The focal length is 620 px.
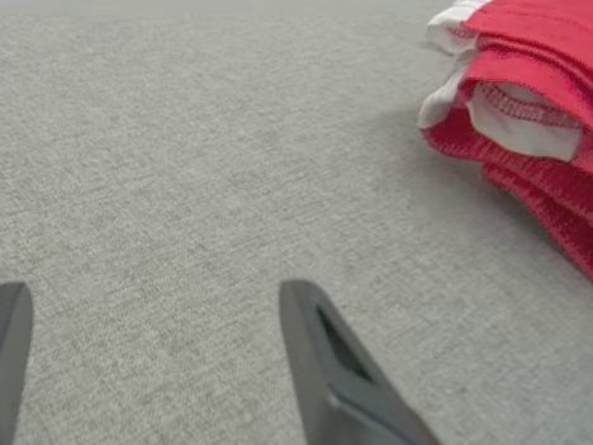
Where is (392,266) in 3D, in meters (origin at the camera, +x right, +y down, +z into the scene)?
(0.029, 0.014, 0.205)

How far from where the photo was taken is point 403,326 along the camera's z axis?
18.6cm

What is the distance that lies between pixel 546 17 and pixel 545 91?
31mm

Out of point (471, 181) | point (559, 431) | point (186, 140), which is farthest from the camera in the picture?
point (471, 181)

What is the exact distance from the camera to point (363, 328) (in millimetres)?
179

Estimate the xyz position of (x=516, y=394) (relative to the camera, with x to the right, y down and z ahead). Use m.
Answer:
(0.059, 0.047, 0.183)

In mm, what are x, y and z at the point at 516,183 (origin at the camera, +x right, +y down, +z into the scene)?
(77, -14, 245)

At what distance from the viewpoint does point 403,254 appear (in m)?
0.212

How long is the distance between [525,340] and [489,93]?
87 millimetres

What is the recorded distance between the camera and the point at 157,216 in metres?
0.187

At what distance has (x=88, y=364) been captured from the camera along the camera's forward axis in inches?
5.49

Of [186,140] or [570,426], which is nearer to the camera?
[570,426]

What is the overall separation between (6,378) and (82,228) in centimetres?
10.1

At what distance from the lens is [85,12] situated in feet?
0.995

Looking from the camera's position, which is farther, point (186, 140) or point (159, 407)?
point (186, 140)

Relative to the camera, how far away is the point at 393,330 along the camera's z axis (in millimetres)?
183

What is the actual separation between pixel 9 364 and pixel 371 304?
124 mm

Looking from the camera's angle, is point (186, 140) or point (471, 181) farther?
point (471, 181)

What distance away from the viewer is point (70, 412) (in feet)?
0.422

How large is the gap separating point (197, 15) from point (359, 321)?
0.214 metres

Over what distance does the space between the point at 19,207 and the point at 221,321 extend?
0.070 m

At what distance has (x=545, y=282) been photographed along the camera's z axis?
22.9 centimetres

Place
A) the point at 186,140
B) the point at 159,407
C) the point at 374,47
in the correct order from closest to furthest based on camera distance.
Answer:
the point at 159,407 < the point at 186,140 < the point at 374,47
